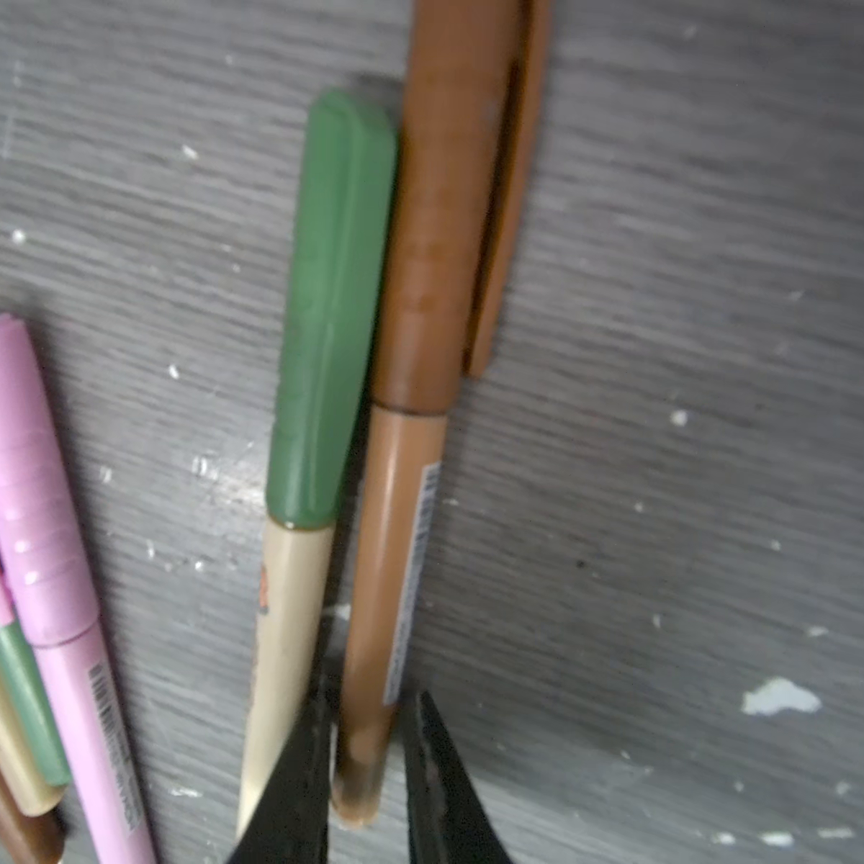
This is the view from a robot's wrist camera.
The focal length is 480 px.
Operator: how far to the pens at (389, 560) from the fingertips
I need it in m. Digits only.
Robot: 0.038
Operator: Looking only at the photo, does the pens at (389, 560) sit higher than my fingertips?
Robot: yes
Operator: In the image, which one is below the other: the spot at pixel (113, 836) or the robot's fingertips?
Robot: the spot at pixel (113, 836)
